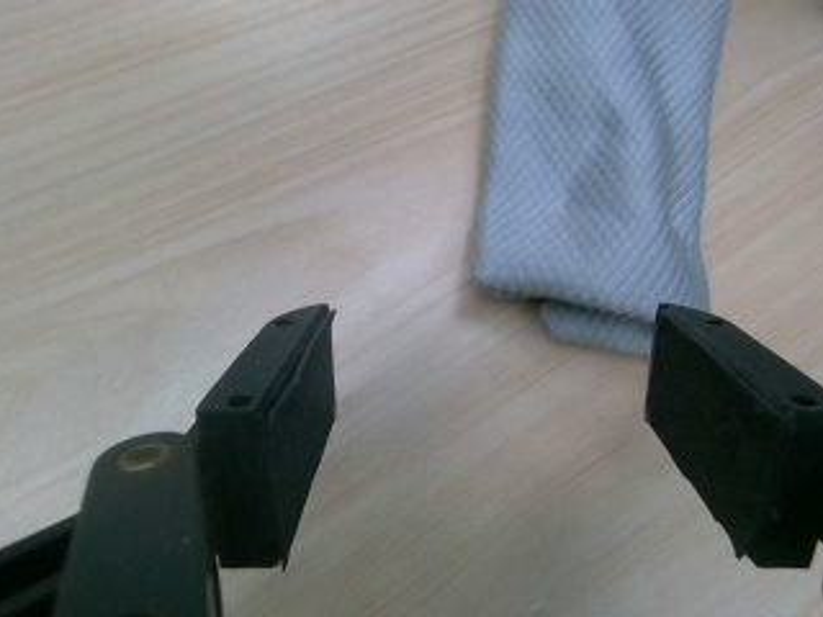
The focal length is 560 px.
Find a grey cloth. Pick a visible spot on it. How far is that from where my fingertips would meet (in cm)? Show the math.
Where the fingertips would meet: pixel (485, 345), depth ≈ 11.4 cm
Grey cloth: pixel (605, 62), depth ≈ 15.8 cm
Forward = object depth - fingertip depth = 15.8 - 11.4 = 4.4 cm
Right of the fingertips ≈ 3.8 cm
Down from the fingertips ≈ -7.7 cm
Total distance = √(forward² + right² + down²) = √(4.4² + 3.8² + (-7.7)²) = 9.6 cm
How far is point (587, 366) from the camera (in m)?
0.15
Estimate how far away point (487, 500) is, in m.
0.14
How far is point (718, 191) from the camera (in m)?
0.18
